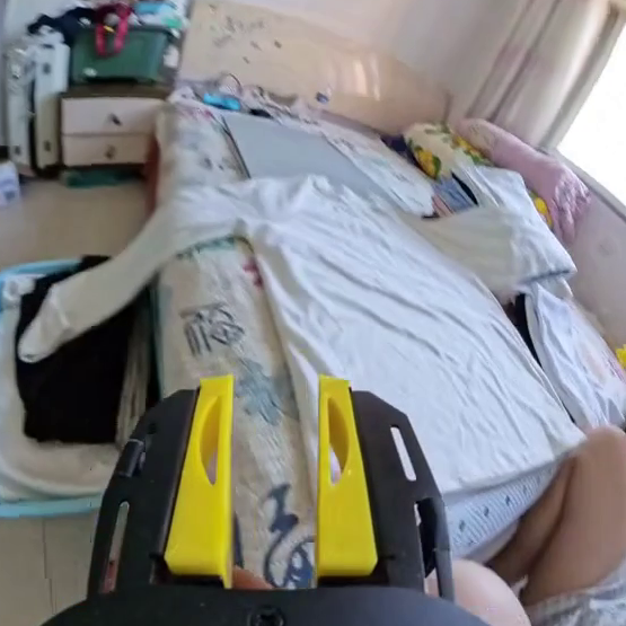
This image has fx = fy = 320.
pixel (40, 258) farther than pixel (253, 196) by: 402 millimeters
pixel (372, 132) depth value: 2648 millimeters
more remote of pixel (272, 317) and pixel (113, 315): pixel (113, 315)
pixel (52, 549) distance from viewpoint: 459 millimeters
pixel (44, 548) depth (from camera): 450 millimeters
